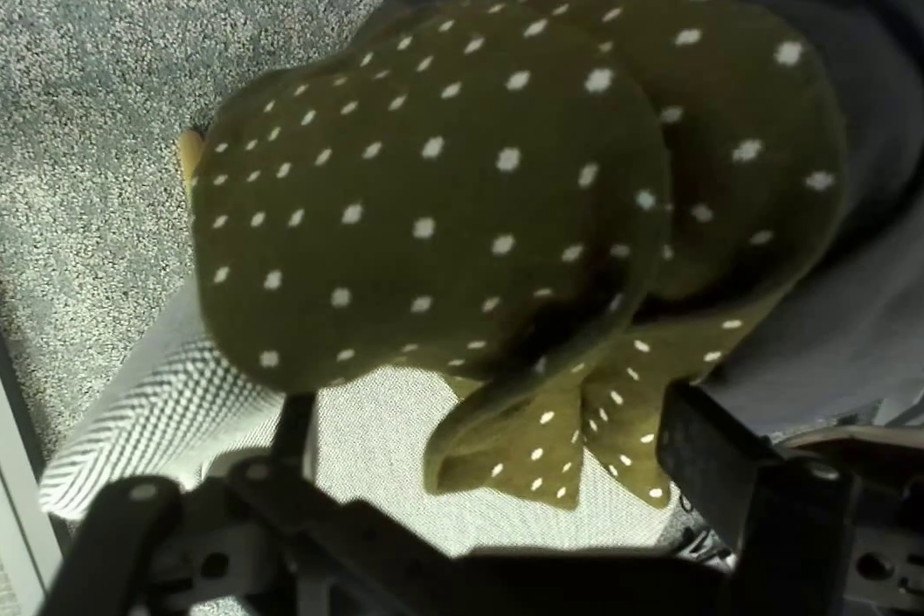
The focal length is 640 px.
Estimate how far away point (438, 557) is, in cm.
8.6
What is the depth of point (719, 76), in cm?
11.1
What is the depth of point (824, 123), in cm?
10.7
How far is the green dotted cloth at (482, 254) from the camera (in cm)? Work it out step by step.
True size: about 12.4 cm
Edges: (196, 254), (820, 254)
Size in pixels = 820 - 196 = 624 px
Depth = focal length * true size / size in pixels = 640 * 12.4 / 624 = 12.7 cm
